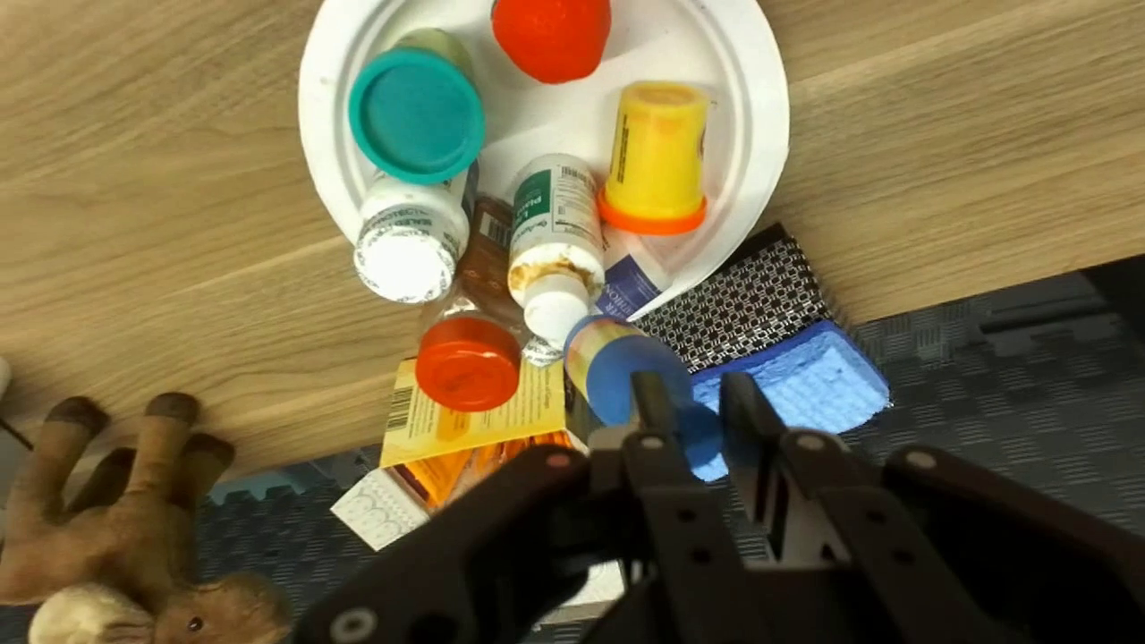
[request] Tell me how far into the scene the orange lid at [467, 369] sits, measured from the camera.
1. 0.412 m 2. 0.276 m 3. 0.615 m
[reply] 2
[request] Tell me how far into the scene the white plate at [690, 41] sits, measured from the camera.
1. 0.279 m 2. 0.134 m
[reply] 1
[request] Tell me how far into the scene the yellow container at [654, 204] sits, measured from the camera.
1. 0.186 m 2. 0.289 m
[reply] 2
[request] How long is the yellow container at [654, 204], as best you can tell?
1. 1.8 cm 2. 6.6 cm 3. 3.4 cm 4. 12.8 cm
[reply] 2
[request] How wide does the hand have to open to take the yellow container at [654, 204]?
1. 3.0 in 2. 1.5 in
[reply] 2
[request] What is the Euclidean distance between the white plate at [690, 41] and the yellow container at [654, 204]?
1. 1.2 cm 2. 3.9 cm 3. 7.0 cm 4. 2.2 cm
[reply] 3
